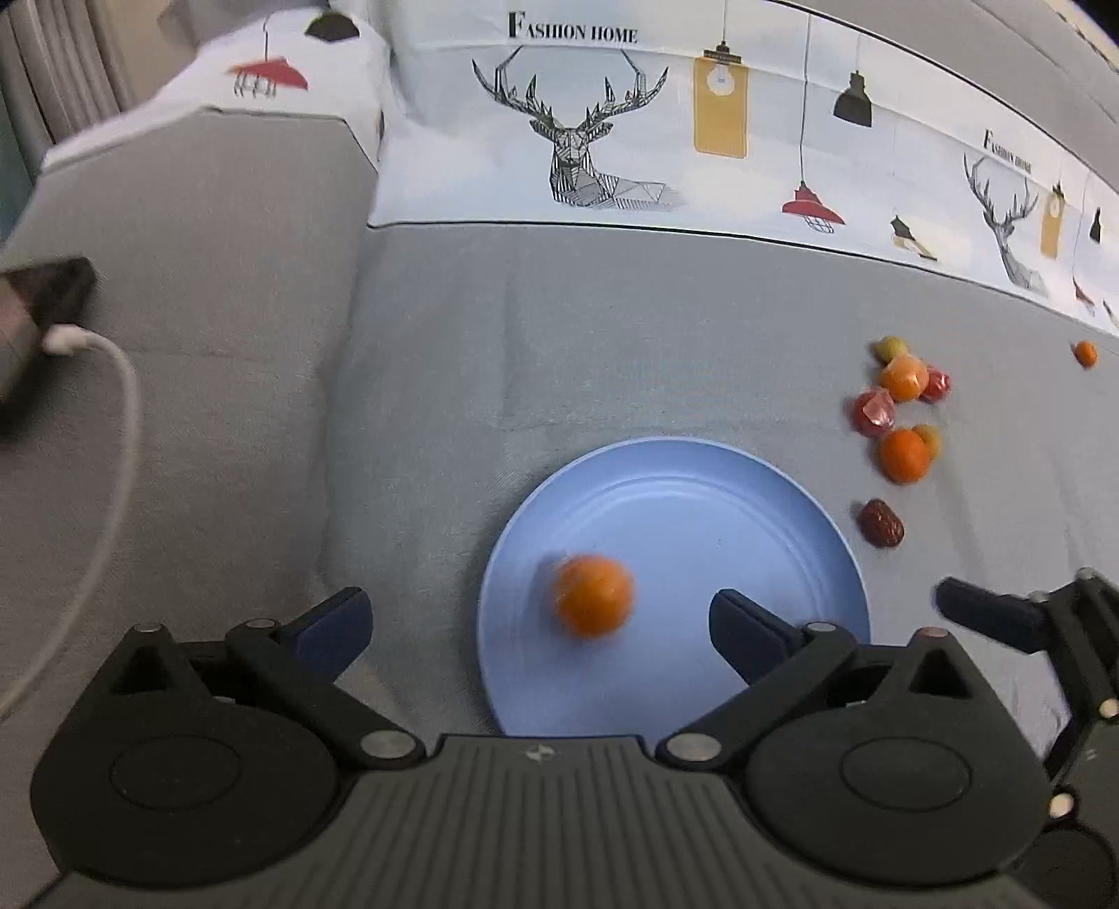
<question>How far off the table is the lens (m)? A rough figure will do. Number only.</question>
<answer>0.25</answer>
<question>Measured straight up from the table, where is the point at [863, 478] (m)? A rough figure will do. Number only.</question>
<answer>0.00</answer>
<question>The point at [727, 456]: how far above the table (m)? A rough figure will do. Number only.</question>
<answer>0.02</answer>
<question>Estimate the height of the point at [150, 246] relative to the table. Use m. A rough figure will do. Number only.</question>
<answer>0.15</answer>
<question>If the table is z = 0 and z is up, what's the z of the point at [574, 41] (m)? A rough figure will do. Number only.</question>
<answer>0.12</answer>
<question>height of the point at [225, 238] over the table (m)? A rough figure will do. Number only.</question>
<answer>0.13</answer>
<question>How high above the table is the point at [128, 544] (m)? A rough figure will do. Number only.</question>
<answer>0.13</answer>
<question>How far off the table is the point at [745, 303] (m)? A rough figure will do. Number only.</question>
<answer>0.00</answer>
